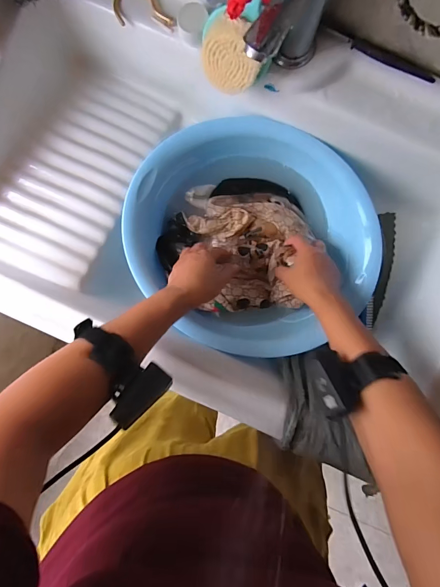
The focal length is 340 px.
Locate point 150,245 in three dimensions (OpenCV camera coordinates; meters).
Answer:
(-0.114, -0.079, 0.556)

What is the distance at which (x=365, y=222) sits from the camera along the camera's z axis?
531 millimetres

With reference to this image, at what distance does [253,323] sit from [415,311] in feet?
0.855

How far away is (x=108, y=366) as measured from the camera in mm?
338

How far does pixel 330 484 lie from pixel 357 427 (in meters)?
0.692

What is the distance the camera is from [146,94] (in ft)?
1.860

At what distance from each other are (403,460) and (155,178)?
47.1 centimetres

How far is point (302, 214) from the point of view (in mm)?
596

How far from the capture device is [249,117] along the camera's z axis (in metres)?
0.517

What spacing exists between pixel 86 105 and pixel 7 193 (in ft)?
0.636

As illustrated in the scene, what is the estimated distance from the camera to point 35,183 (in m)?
0.535

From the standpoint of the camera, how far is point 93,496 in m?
0.400

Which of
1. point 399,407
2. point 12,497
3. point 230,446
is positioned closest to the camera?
point 12,497

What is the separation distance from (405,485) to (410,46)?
1.541 ft

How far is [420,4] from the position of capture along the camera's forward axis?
335 mm

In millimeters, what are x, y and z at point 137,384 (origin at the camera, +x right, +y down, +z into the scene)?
(-87, 94, 359)

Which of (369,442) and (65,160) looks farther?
(65,160)

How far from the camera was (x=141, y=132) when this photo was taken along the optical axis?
0.589 metres

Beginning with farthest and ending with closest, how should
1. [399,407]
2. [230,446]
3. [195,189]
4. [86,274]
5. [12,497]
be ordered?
[195,189] > [86,274] > [230,446] > [399,407] > [12,497]

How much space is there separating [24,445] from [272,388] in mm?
307

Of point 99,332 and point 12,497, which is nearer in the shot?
point 12,497

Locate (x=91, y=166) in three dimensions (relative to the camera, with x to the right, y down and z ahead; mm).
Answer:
(-217, -214, 562)

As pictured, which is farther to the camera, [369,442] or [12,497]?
[369,442]
